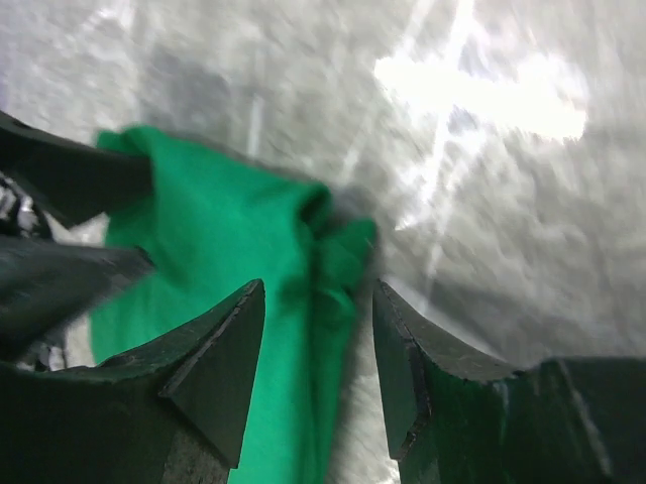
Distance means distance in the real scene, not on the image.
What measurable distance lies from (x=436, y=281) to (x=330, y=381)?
6.5 cm

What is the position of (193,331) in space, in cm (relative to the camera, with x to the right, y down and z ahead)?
(-3.3, 2.2, 9.4)

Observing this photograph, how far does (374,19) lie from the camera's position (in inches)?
5.65

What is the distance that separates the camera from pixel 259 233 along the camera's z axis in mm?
167

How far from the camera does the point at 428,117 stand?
0.453 ft

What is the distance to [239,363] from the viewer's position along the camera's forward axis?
11.0 cm

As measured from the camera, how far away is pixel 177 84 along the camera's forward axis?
23.3 centimetres

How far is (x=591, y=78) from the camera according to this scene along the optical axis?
106 mm

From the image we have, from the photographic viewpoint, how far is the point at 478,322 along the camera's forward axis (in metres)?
0.141

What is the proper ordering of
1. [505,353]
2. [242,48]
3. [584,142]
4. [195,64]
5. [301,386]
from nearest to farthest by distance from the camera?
[584,142]
[505,353]
[301,386]
[242,48]
[195,64]

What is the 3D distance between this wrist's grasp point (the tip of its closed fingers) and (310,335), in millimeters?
29

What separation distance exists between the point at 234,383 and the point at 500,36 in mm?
126

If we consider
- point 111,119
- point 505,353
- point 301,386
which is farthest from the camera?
point 111,119

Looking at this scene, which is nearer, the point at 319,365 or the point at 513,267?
the point at 513,267

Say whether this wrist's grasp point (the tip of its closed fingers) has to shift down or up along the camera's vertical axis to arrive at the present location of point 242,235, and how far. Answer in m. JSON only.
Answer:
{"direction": "up", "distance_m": 0.020}

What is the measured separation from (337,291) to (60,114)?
0.357 meters

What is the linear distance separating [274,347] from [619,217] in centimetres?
13.4

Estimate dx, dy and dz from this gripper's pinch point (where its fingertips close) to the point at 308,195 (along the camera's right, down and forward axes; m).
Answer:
(-0.004, -0.037, 0.011)

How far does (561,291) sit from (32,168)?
0.876ft

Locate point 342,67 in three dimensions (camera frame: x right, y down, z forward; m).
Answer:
(0.005, -0.069, 0.157)

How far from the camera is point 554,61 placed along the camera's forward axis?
0.111 metres

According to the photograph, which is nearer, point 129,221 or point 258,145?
point 258,145

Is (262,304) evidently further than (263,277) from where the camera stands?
No

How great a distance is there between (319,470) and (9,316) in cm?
15.0

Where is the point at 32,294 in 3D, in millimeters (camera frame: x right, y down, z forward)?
(-122, 22, 160)

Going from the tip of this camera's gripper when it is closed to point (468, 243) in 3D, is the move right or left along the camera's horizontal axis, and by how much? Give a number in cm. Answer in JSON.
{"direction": "right", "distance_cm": 5.3}

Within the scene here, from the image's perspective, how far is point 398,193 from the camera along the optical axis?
0.497ft
